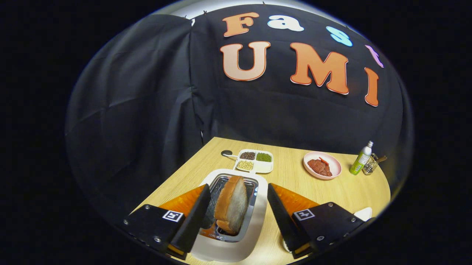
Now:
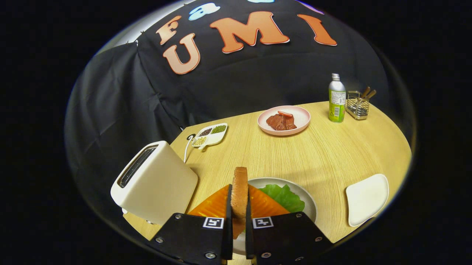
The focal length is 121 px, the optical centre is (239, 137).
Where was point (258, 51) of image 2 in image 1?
[319, 93]
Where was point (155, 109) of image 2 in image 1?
[183, 102]
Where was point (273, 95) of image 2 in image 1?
[310, 136]
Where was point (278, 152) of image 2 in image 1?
[320, 193]
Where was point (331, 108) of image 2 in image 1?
[355, 164]
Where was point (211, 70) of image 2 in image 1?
[267, 90]
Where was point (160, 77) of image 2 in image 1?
[205, 71]
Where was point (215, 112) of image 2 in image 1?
[247, 131]
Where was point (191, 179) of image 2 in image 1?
hidden
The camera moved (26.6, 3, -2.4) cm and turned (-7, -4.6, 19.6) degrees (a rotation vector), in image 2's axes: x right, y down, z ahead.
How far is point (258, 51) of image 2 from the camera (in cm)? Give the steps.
Same point in image 1: (319, 93)
Lens distortion: too large to triangulate
Depth by eye: about 48.3 cm
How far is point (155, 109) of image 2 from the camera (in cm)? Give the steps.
Same point in image 1: (183, 102)
Lens distortion: too large to triangulate
Depth by eye: about 80.8 cm
